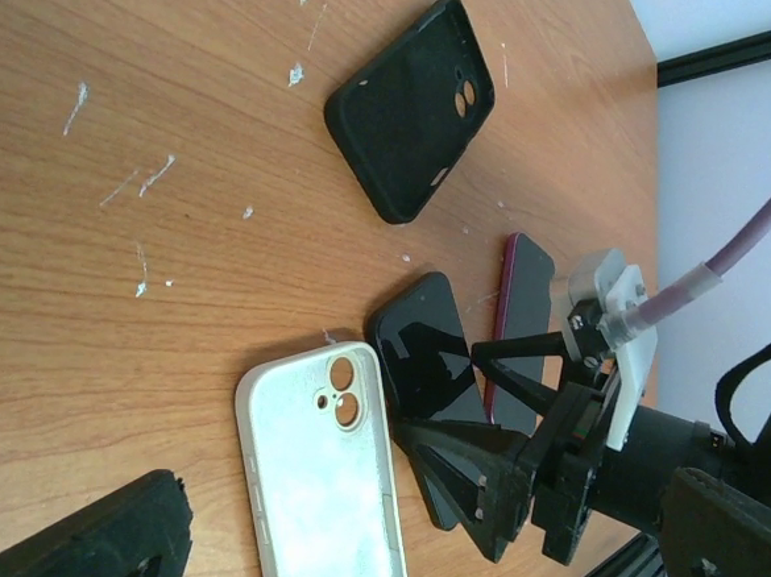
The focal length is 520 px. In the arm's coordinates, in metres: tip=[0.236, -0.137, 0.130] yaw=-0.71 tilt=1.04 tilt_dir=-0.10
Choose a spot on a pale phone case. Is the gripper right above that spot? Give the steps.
Pale phone case: pixel (319, 474)
Spot straight below the gripper: (119, 437)
Gap right in the image ≈ 0.087 m
Gap up in the image ≈ -0.027 m
Image right, in the arm's axes = (cos(yaw), sin(yaw)) = (cos(-0.71), sin(-0.71)) = (0.758, -0.652)
Image up, in the arm's axes = (-sin(yaw), cos(yaw)) = (0.652, 0.758)
Move = gap right · image right + gap up · image up = 0.087 · (0.758, -0.652) + (-0.027) · (0.652, 0.758) = (0.048, -0.077) m
New position = tip + move = (0.236, -0.137) + (0.048, -0.077) = (0.284, -0.214) m
Length of the move = √(0.048² + (-0.077)²) = 0.091 m
Lined up (within 0.02 m)? 0.091 ≥ 0.02, so no
